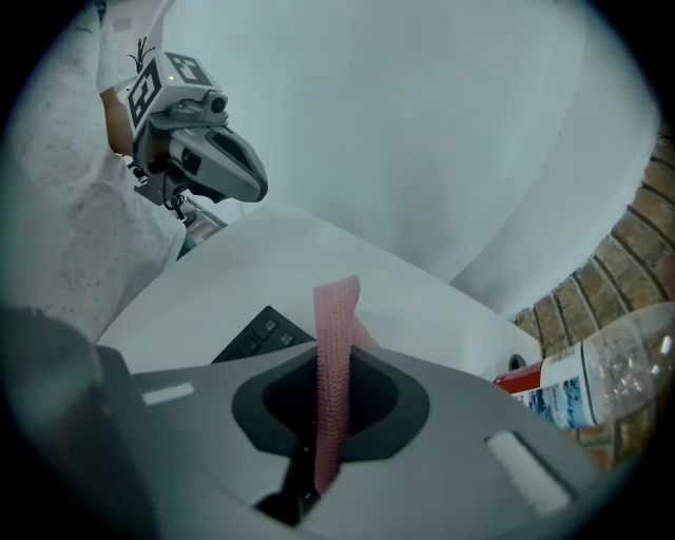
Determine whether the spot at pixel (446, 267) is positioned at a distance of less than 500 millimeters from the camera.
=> Yes.
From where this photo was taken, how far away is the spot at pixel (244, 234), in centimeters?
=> Estimated at 22.3 centimeters.
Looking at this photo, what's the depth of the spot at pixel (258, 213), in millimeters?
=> I'd estimate 262 millimeters.
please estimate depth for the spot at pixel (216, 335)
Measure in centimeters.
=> Roughly 12.8 centimeters.
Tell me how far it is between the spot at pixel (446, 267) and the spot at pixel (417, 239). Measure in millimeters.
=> Roughly 101 millimeters.
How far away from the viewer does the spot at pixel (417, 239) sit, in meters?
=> The depth is 0.362 meters.
